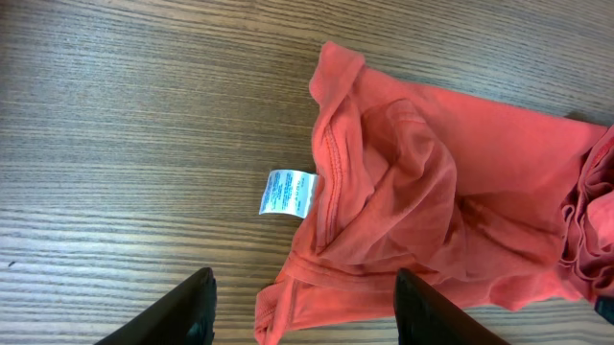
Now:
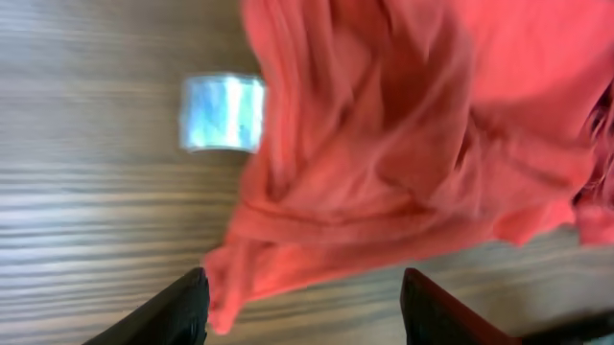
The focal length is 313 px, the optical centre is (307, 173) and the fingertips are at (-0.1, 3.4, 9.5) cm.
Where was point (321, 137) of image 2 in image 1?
[352, 214]
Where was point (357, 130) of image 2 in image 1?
[375, 212]
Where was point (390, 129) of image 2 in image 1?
[398, 213]
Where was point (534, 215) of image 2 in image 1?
[523, 286]
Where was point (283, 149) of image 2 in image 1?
[326, 219]
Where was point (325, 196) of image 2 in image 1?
[352, 254]
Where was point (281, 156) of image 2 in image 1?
[324, 224]
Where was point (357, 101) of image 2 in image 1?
[376, 193]
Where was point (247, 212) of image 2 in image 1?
[296, 260]
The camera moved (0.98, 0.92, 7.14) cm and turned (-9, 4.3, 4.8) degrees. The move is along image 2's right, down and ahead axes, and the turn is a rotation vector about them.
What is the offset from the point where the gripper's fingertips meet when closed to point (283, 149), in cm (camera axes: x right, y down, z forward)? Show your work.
Match in image 1: (326, 219)
Lens distortion: small
Corrected for the turn = (326, 219) rotated by (9, -4.3, -4.8) degrees = (304, 169)
Parallax in x = 304 - 283 = 21 px
Pixels from centre = 304 - 307 = -3 px
Depth = (focal length × move right - pixels from centre × move ahead) / parallax = (313 × 0.98 - (-3) × 7.14) / 21 = (306.74 - (-21.42)) / 21 = 328.16 / 21 = 15.6 cm
Right of the camera = (x - centre x) × depth / focal length = (283 - 307) × 15.6 / 313 = -1.2 cm
Down from the camera = (y - centre y) × depth / focal length = (149 - 173) × 15.6 / 313 = -1.2 cm
From the fingertips = (right, down, depth) - fingertips = (-1.2, -1.2, 15.6) - (-0.1, 3.4, 9.5) = (-1.1, -4.6, 6.1) cm
Between the fingers? no
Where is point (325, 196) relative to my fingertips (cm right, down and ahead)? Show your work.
Match in image 1: (352, 254)
Lens distortion: small
Corrected for the turn = (352, 254) rotated by (9, -4.3, -4.8) degrees = (332, 200)
Parallax in x = 332 - 325 = 7 px, too small to triangulate
Depth ≈ 17.0 cm
Right of the camera = (x - centre x) × depth / focal length = (325 - 307) × 17.0 / 313 = 1.0 cm
Down from the camera = (y - centre y) × depth / focal length = (196 - 173) × 17.0 / 313 = 1.2 cm
From the fingertips = (right, down, depth) - fingertips = (1.0, 1.2, 17.0) - (-0.1, 3.4, 9.5) = (1.1, -2.2, 7.5) cm
Between the fingers? no
